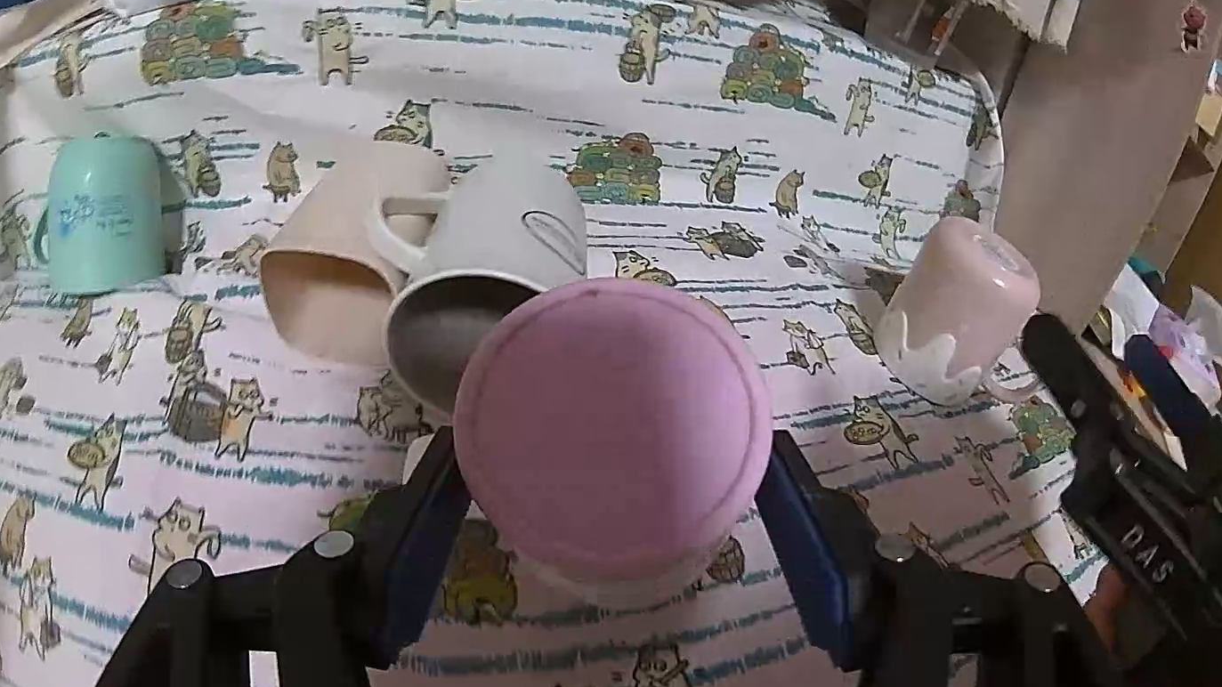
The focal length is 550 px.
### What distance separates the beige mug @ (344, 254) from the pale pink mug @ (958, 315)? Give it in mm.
307

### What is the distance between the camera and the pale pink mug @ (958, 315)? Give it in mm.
262

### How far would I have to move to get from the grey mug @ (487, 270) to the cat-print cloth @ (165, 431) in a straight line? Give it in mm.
169

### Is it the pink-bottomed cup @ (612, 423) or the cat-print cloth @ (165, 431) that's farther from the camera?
cat-print cloth

